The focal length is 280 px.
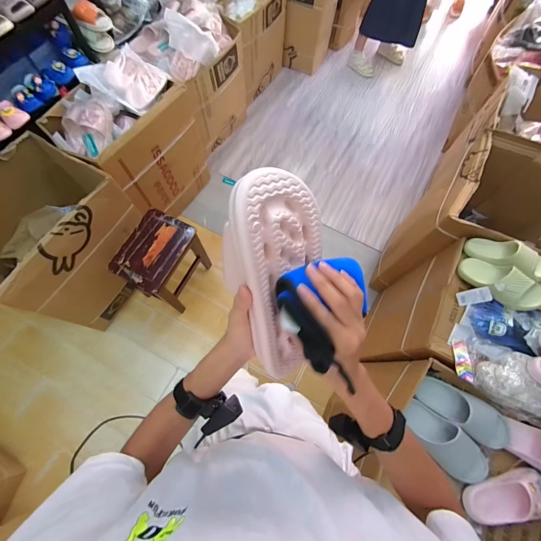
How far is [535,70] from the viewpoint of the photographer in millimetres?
1553

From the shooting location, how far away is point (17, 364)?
1599 millimetres

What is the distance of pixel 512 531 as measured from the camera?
2.379ft

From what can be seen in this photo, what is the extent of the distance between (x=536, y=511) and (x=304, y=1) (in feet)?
9.21

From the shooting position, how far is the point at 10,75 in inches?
49.06

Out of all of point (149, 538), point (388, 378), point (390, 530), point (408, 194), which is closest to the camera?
point (149, 538)

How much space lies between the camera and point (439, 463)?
31.10 inches

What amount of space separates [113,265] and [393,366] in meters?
1.23

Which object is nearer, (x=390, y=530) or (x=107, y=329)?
(x=390, y=530)

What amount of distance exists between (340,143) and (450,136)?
2.709ft

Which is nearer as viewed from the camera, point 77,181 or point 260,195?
point 260,195

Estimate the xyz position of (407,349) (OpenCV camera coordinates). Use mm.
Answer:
(474, 272, 977)

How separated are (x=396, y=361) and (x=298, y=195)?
0.92 meters

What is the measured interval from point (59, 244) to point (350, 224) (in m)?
1.62

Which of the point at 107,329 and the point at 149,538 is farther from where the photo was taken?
the point at 107,329

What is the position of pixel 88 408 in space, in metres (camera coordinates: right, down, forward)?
(-0.977, 0.740, 1.515)

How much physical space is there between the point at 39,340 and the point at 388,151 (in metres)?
2.65

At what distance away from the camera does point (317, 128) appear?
2.23 m

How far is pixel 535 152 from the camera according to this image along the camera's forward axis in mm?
1173

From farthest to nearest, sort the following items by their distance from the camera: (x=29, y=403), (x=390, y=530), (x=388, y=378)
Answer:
(x=29, y=403) → (x=388, y=378) → (x=390, y=530)

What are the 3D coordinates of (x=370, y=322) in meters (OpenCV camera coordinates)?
(0.553, 0.288, 1.558)

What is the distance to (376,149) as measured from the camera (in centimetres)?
217.5

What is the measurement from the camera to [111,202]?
1.23m
